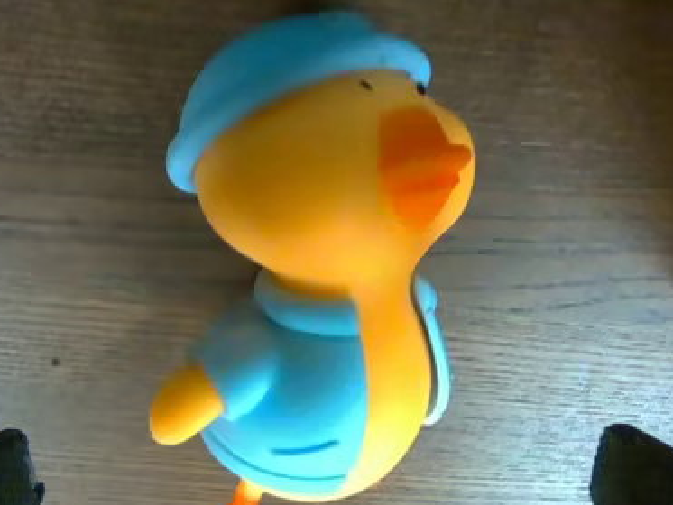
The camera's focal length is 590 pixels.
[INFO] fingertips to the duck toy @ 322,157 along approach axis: 2.2 centimetres
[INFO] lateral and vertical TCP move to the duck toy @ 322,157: right 0.1 centimetres; up 4.4 centimetres
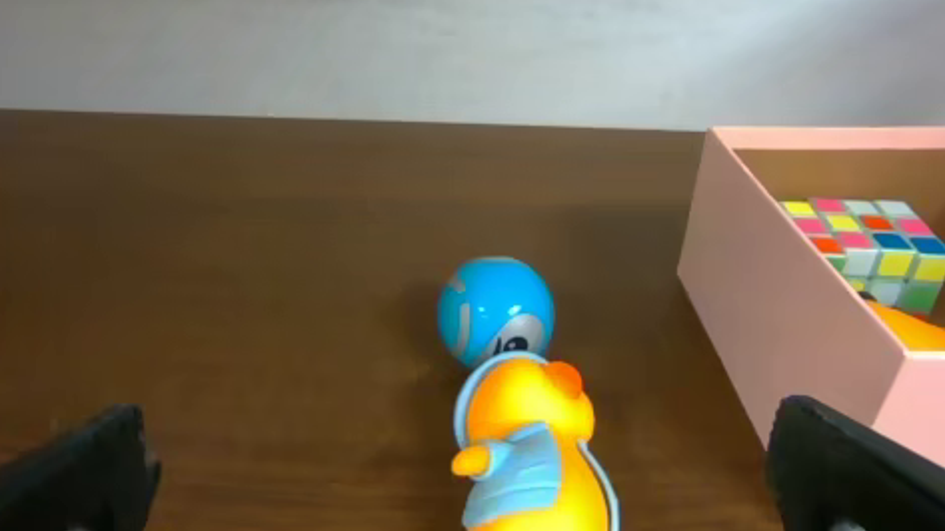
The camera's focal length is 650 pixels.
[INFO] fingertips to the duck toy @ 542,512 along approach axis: 8.2 centimetres
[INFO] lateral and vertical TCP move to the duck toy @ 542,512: right 2.6 centimetres; down 12.0 centimetres
